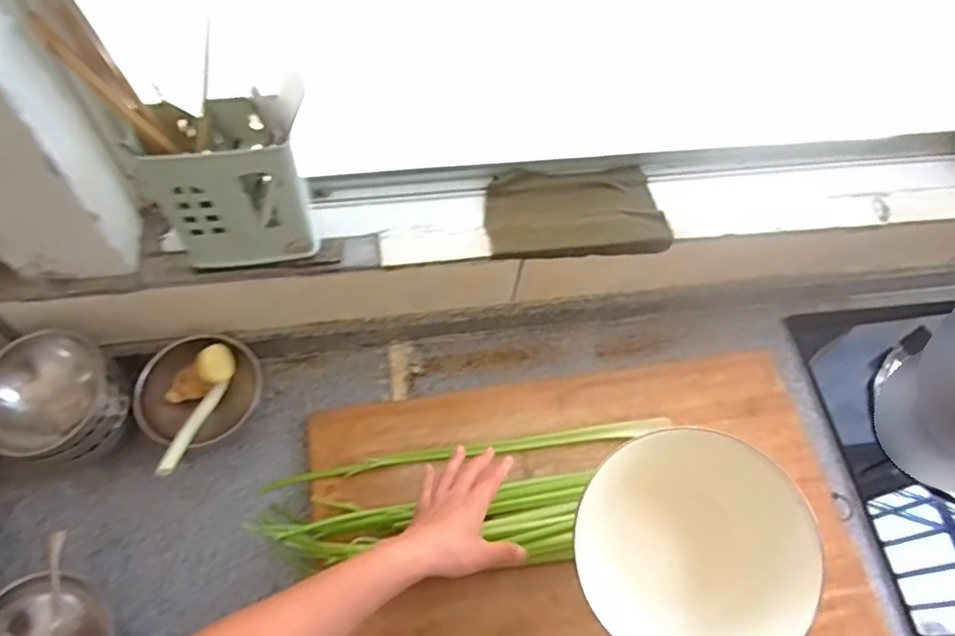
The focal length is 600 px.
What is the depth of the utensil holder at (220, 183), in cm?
59.9
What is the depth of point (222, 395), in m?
0.670
